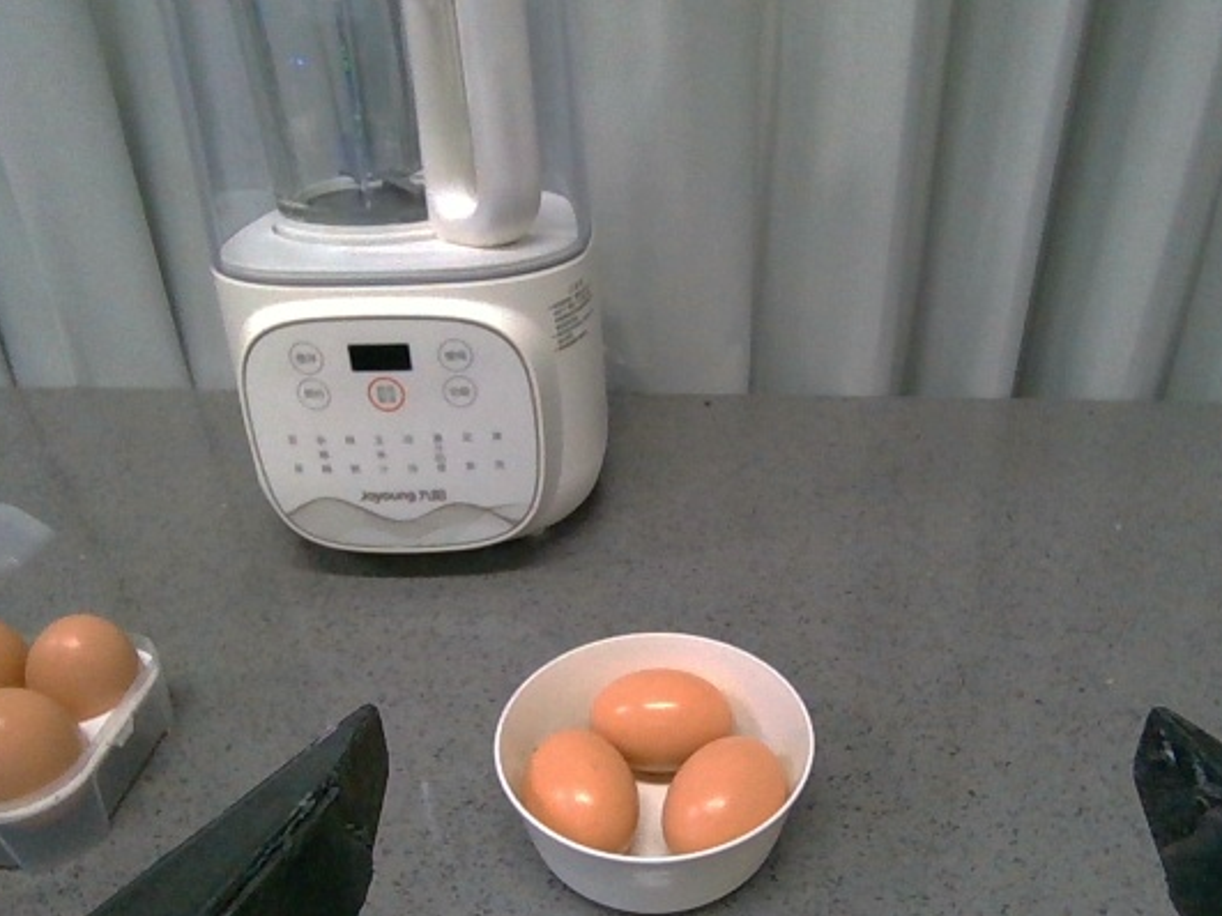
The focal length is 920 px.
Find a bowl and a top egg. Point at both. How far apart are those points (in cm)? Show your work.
Bowl: at (650, 880), depth ≈ 30.6 cm
Top egg: at (659, 714), depth ≈ 36.4 cm
Offset across the image ≈ 4.4 cm
Depth offset = 36.4 - 30.6 = 5.8 cm
Distance = √(offset across the image² + depth offset²) = √(4.4² + 5.8²) = 7.3 cm
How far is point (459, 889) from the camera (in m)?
0.340
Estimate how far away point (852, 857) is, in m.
0.351
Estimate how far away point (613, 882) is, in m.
0.309
